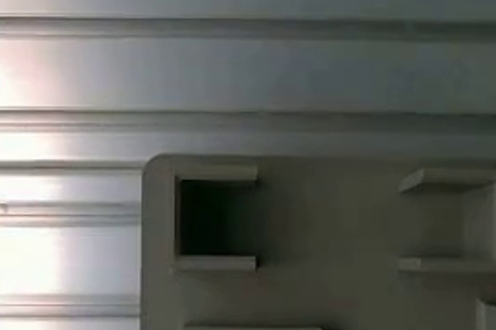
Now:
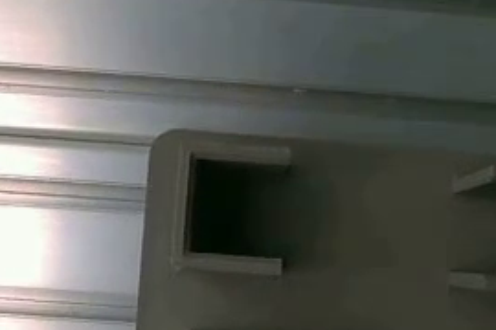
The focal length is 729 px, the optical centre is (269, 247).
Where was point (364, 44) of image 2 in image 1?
[316, 72]
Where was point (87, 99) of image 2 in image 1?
[86, 133]
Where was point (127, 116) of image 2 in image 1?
[121, 145]
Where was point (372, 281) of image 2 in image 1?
[335, 270]
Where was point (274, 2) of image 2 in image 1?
[238, 41]
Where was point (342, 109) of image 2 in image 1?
[301, 127]
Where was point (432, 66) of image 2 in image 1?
[375, 86]
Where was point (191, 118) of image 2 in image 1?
[175, 143]
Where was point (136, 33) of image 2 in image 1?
[124, 75]
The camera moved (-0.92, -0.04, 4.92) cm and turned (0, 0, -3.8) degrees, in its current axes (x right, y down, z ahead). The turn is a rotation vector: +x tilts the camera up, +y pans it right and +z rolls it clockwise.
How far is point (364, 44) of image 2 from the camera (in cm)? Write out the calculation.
Same point in image 1: (316, 72)
Lens distortion: small
With the camera's turn undone = (316, 72) rotated by (0, 0, 3.8) degrees = (327, 75)
Disparity in x = 327 - 364 = -37 px
Pixels from centre = 327 - 269 = 58 px
Depth = (focal length * move right - pixels from centre * move ahead) / disparity = (729 * (-0.92) - 58 * 4.92) / (-37) = (-670.68 - 285.36) / (-37) = -956.04 / (-37) = 25.8 cm
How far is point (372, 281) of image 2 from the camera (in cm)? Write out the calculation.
Same point in image 1: (335, 270)
Lens distortion: small
With the camera's turn undone = (335, 270) rotated by (0, 0, 3.8) degrees = (333, 274)
Disparity in x = 333 - 372 = -39 px
Pixels from centre = 333 - 269 = 64 px
Depth = (focal length * move right - pixels from centre * move ahead) / disparity = (729 * (-0.92) - 64 * 4.92) / (-39) = (-670.68 - 314.88) / (-39) = -985.56 / (-39) = 25.3 cm
